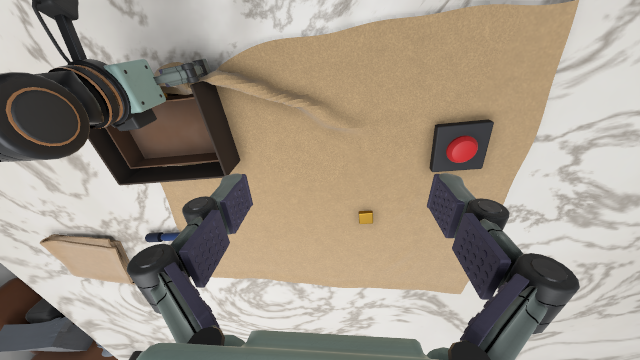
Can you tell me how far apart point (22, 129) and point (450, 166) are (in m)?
0.508

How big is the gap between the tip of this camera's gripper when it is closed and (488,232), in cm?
7.5

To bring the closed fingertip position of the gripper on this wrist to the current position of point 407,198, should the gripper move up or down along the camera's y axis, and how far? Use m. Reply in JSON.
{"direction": "down", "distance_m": 0.032}

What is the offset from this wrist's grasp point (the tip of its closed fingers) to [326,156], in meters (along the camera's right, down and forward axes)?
(0.002, -0.050, 0.299)

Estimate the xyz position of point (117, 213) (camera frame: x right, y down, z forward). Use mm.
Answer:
(-487, 81, 562)

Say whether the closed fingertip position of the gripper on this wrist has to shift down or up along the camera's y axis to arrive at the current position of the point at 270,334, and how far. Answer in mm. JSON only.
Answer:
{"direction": "down", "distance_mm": 29}

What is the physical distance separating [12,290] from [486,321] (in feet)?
8.106

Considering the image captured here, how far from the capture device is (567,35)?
0.317 metres

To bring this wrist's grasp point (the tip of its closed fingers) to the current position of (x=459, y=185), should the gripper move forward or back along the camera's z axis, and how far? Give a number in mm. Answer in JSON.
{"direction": "back", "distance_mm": 23}

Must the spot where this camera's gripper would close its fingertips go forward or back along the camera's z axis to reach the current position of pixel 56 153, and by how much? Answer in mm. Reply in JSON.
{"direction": "forward", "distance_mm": 56}

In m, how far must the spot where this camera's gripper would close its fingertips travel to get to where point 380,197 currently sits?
0.358

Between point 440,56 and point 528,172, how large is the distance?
0.920ft

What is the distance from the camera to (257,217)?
0.530m

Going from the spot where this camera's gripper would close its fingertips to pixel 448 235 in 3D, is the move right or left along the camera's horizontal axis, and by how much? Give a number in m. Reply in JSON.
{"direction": "right", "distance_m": 0.053}

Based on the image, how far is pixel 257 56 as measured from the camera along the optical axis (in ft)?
1.175

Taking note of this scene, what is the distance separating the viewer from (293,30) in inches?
13.44

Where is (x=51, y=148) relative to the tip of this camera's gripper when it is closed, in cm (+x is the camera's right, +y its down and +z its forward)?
(-23.2, -3.1, 5.3)

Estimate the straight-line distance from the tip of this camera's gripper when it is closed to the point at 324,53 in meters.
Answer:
0.287

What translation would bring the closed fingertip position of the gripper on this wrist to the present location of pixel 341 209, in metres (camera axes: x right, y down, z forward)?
(0.036, 0.058, 0.361)

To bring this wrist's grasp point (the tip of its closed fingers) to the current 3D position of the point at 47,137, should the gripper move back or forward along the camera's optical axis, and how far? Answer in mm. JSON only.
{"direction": "forward", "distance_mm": 49}
